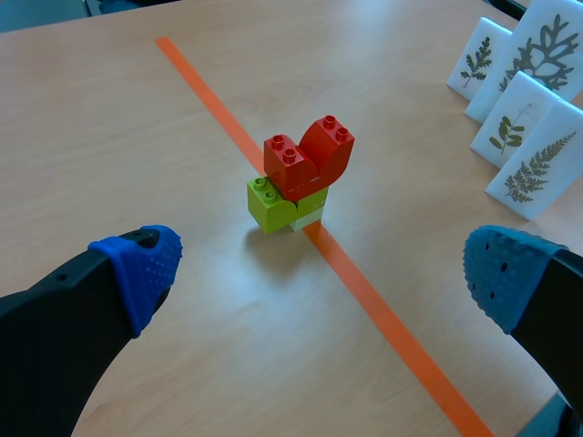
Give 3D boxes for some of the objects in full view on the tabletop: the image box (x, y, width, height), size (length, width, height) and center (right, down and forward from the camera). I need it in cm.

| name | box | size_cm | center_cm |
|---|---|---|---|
| red and green toy block | [247, 116, 107, 117] | [7.4, 3.1, 10.3] | [0.3, -2.4, 29.6] |

